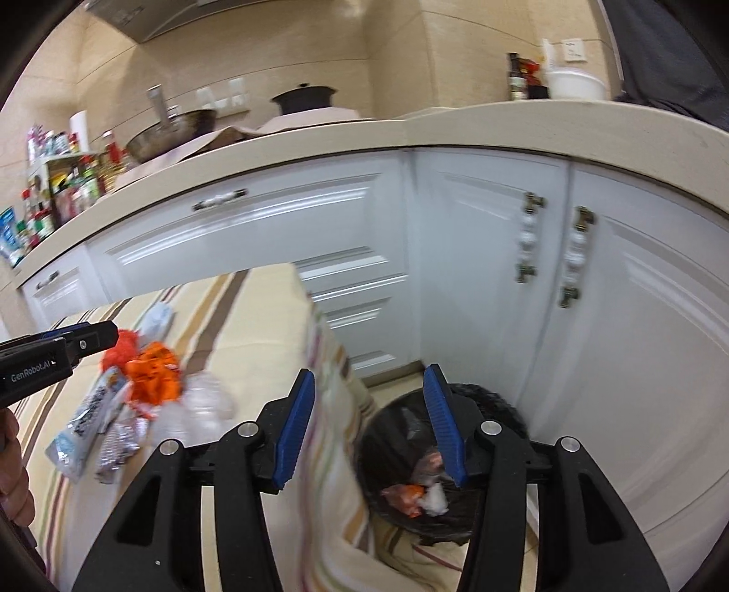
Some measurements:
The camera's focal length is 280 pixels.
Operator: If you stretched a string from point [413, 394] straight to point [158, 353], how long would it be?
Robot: It comes to 39.2 cm.
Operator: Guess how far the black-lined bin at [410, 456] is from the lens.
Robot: 42.4 cm.
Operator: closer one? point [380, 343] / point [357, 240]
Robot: Closer: point [357, 240]
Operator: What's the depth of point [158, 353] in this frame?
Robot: Point [158, 353] sits about 20.8 cm away.
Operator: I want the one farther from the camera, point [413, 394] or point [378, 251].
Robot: That would be point [378, 251].
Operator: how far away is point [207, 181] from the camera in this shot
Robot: 44.0 cm, roughly.
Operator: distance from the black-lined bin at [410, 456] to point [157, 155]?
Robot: Straight line: 94.1 cm.
